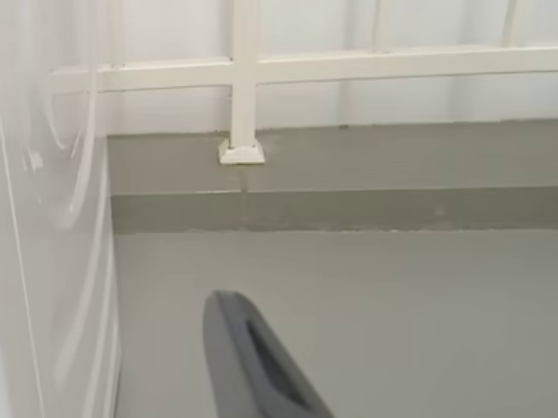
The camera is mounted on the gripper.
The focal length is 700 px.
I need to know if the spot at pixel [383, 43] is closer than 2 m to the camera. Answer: yes
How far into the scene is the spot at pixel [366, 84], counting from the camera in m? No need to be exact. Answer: ~1.4 m
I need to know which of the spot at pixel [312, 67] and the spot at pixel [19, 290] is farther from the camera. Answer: the spot at pixel [312, 67]
